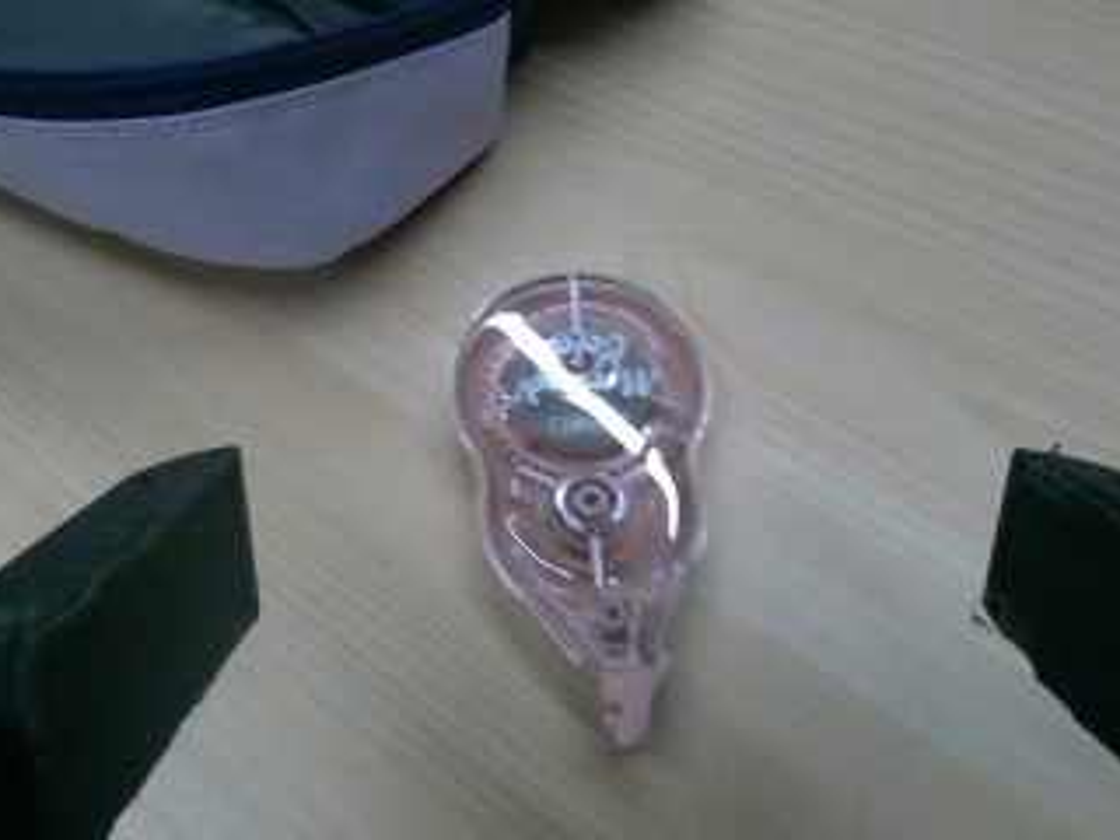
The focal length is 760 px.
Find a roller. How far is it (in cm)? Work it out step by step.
Location: (582, 474)
Edge pixels: (484, 535), (699, 487)
Size in pixels = sqrt((699 - 484)**2 + (535 - 487)**2) = 220 px
Real size ~ 4.1 cm
Depth = focal length * real size / size in pixels = 760 * 4.1 / 220 = 14.2 cm
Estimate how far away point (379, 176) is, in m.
0.161
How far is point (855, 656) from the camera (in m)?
0.133
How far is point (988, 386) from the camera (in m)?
0.163
